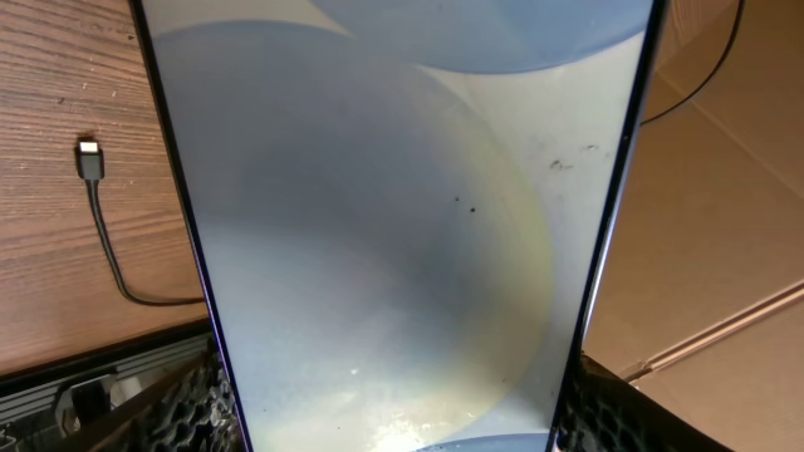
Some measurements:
move to the phone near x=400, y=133 in tool frame (m; positive means right and up and forward) = [0.00, 0.06, 0.00]
